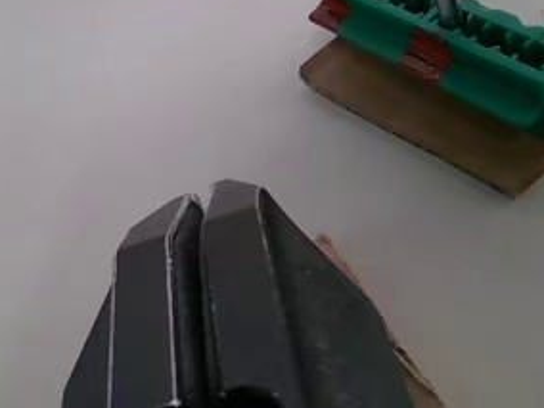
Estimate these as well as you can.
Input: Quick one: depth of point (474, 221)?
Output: 12.6 centimeters
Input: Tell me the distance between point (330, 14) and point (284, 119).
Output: 2.1 centimeters
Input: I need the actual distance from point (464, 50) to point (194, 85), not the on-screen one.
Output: 5.7 centimeters
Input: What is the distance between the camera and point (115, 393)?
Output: 6.7 centimeters
